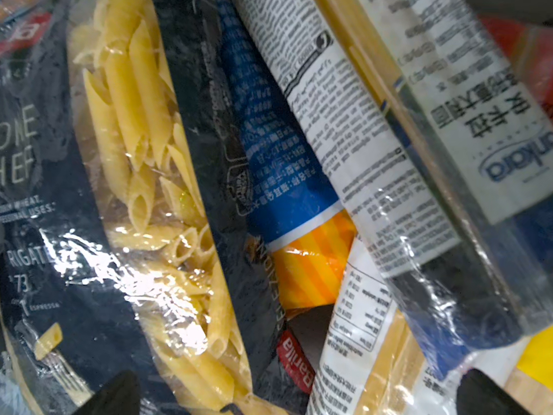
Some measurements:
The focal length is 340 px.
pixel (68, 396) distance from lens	0.18 m
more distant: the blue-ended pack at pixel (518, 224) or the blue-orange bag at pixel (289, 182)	The blue-orange bag
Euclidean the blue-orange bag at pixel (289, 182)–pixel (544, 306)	0.11 m
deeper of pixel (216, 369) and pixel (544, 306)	Pixel (216, 369)
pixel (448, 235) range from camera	0.12 m
